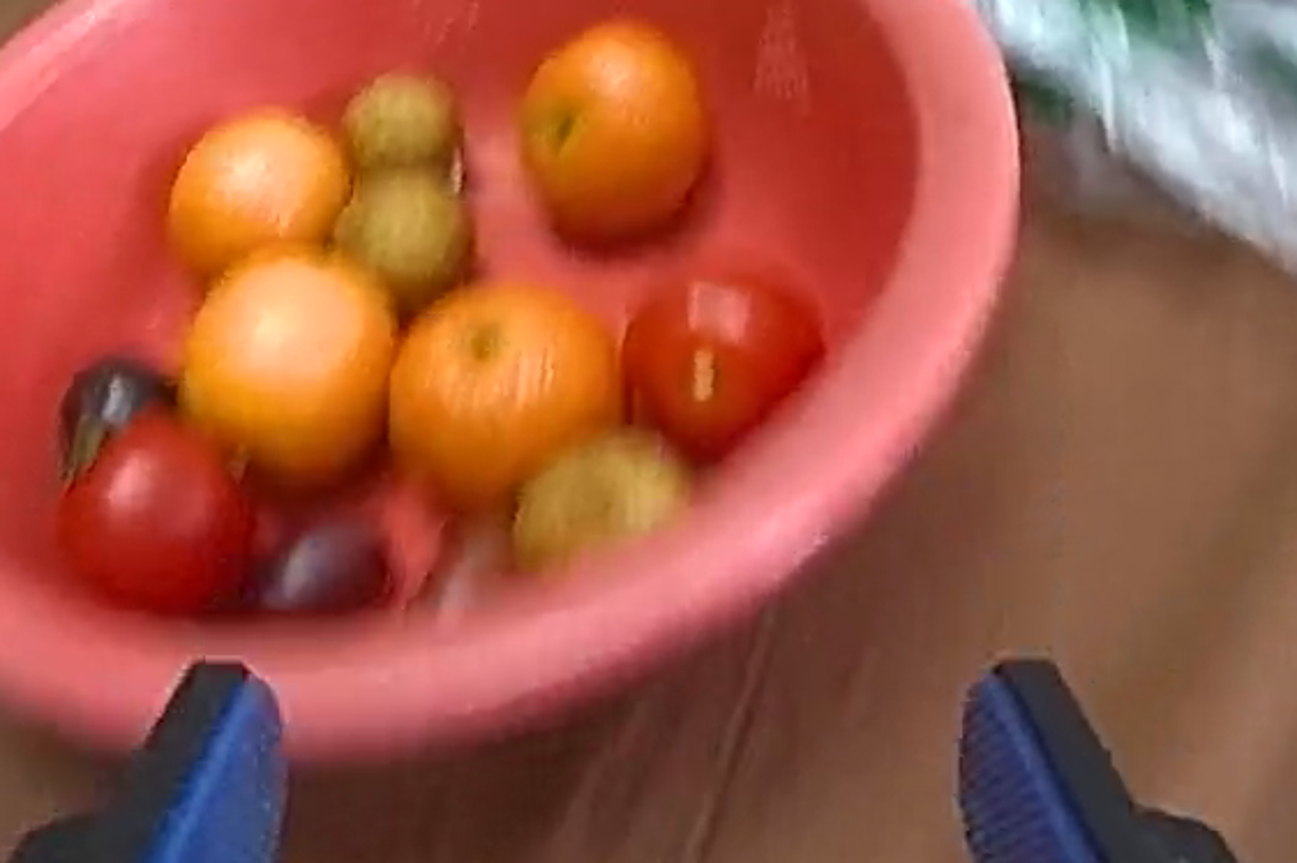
From the camera's view, to reach the orange seen at 501,377, which way must the small fruit seen at 285,365 travel horizontally?
Answer:
Right
Compared with 1.9 cm, is the small fruit seen at 285,365 wider?
Answer:
Yep
